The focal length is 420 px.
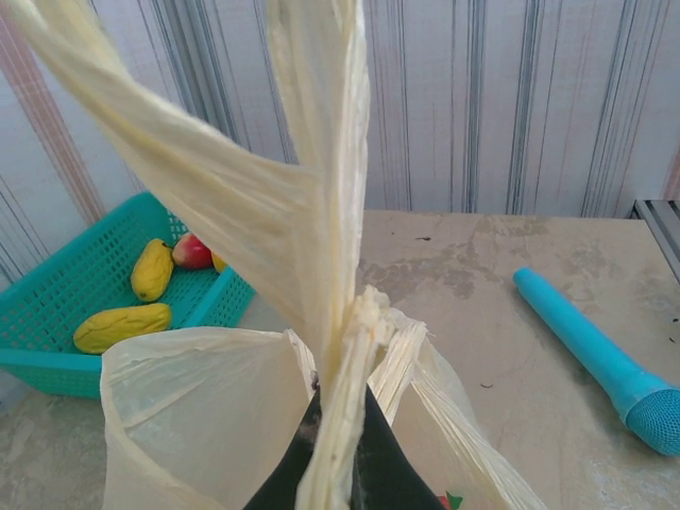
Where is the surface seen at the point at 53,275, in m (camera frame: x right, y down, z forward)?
(-0.347, 0.029, 0.504)

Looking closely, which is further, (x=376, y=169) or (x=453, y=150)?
(x=376, y=169)

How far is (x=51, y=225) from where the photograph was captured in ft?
1.758

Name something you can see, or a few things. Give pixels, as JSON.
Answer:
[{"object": "handle", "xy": [319, 159]}]

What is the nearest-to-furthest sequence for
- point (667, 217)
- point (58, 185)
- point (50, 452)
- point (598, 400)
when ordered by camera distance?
point (598, 400) < point (50, 452) < point (58, 185) < point (667, 217)

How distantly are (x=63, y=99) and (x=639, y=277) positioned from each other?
2.506 ft

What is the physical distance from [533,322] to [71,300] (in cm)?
56.0

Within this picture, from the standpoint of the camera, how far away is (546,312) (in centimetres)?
43.8

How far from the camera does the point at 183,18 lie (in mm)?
694

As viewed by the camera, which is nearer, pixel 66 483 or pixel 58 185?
pixel 66 483

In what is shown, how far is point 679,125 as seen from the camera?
1.892ft

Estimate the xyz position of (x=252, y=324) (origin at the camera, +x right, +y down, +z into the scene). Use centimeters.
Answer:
(-10.4, 9.0, 51.9)

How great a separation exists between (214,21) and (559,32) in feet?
1.771

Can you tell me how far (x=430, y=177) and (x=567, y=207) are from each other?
230 mm

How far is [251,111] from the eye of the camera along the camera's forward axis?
0.771m

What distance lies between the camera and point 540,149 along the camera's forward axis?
2.132 feet

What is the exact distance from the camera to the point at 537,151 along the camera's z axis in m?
0.653

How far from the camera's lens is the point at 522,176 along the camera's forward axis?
0.681m
